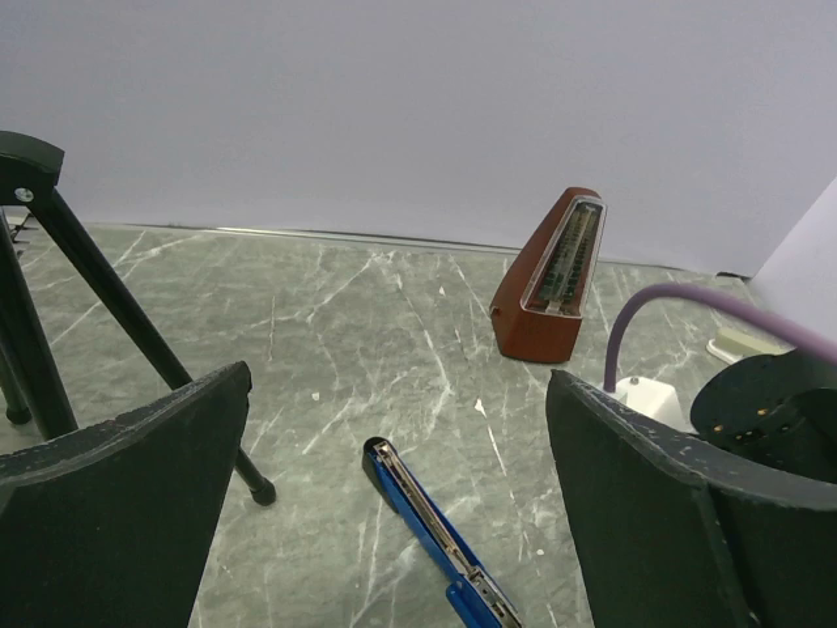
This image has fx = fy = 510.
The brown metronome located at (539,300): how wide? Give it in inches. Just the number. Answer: 3.8
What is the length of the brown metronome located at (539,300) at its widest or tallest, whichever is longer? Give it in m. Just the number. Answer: 0.205
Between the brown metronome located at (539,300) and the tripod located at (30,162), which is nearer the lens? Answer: tripod
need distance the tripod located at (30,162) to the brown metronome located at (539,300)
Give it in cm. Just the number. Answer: 49.8
